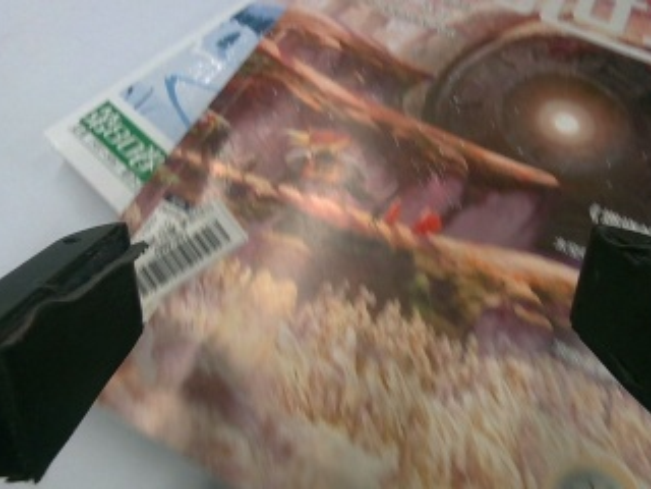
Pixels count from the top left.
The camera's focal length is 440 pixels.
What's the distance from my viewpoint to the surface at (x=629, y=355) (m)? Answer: 0.077
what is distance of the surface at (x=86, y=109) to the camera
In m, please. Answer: 0.170
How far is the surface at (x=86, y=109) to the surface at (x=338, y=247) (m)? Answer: 0.114
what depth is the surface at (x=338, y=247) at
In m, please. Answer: 0.143
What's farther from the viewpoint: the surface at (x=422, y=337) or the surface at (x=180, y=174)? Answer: surface at (x=180, y=174)
